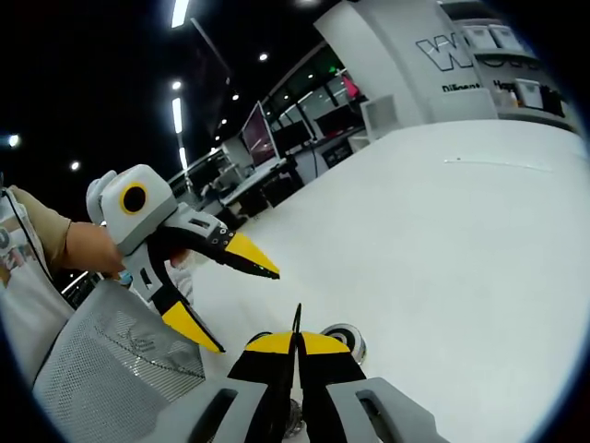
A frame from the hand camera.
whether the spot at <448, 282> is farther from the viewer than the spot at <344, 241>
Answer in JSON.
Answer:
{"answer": false}
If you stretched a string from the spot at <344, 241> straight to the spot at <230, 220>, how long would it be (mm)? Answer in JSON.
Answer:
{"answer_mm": 3432}
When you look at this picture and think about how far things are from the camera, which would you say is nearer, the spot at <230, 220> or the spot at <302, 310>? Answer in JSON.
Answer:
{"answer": "spot at <302, 310>"}
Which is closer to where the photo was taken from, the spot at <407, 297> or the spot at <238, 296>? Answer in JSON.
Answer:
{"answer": "spot at <407, 297>"}
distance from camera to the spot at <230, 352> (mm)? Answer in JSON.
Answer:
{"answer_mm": 197}
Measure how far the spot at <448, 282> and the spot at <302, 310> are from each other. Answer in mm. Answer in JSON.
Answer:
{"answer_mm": 157}
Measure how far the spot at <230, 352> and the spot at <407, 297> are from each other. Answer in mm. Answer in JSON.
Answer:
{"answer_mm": 206}
